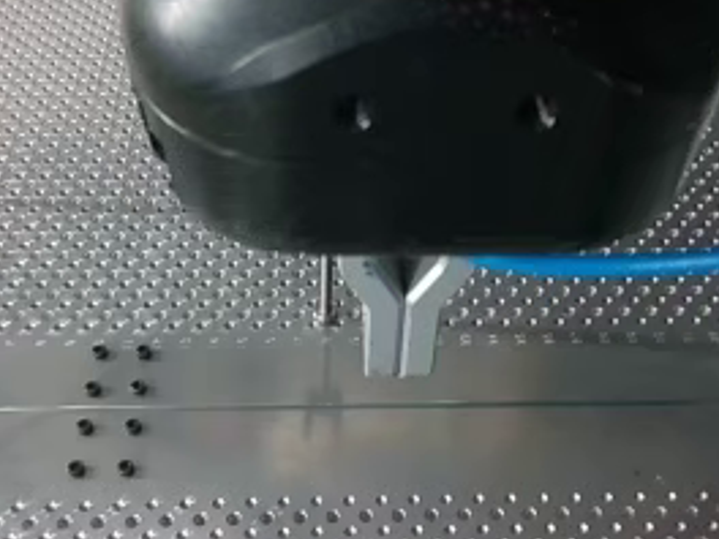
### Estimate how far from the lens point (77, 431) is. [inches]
Close to 20.8 in.

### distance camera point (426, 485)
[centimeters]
The camera is 51.5 cm from point (426, 485).

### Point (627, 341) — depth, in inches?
It's about 23.6 in away.

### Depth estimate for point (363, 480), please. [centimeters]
51.4 cm or so.

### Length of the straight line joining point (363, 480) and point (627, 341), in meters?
That's roughly 0.224 m.

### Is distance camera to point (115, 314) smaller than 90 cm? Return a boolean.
True

